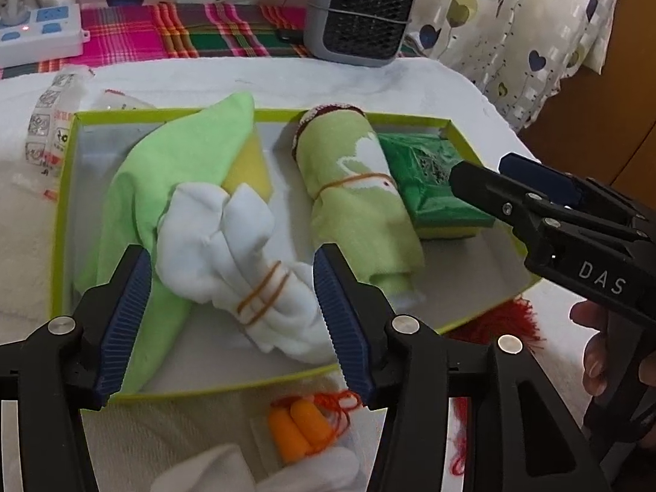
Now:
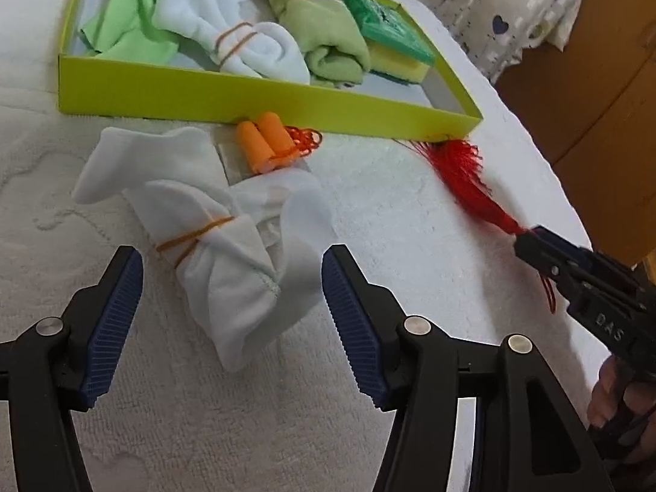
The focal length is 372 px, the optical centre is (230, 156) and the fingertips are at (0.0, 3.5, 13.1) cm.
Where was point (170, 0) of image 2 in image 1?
[172, 253]
